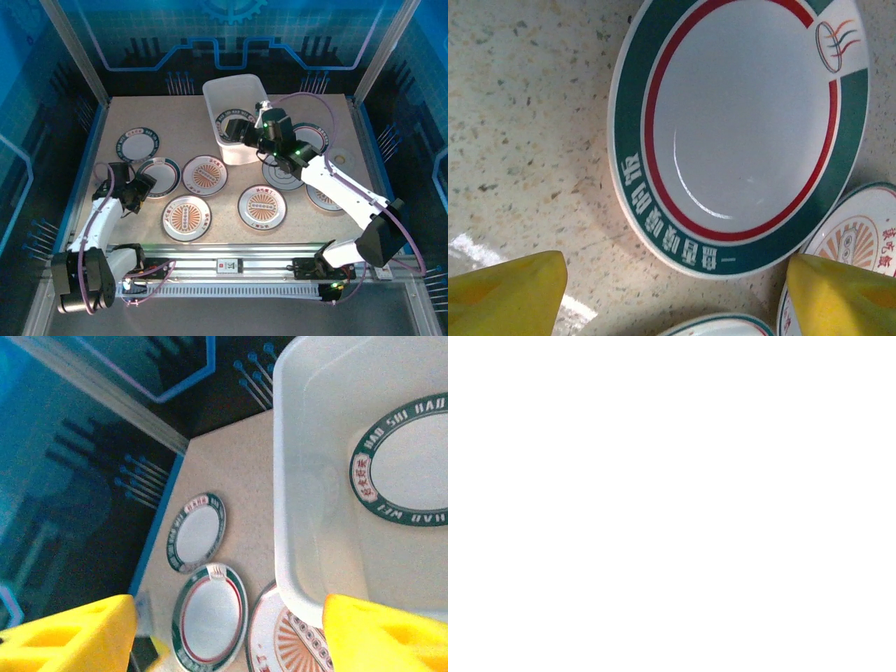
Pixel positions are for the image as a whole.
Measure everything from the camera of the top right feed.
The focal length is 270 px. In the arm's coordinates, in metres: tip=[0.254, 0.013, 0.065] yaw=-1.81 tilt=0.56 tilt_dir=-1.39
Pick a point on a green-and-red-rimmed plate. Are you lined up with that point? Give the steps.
Green-and-red-rimmed plate: at (741, 126)
Where the gripper would land: (637, 226)
Error right in the picture ≈ 0.074 m
Error up in the picture ≈ 0.039 m
Picture right, in the arm's axes = (cos(yaw), sin(yaw)) = (cos(-1.81), sin(-1.81)) = (-0.237, -0.972)
Picture up, in the arm's axes = (-sin(yaw), cos(yaw)) = (0.972, -0.237)
Move = error right × picture right + error up × picture up = 0.074 × (-0.237, -0.972) + 0.039 × (0.972, -0.237) = (0.020, -0.081) m
Target = tip + move = (0.254, 0.013) + (0.020, -0.081) = (0.274, -0.068) m
Length of the move = √(0.020² + (-0.081)²) = 0.083 m
Lined up (within 0.02 m)? 0.083 ≥ 0.02, so no
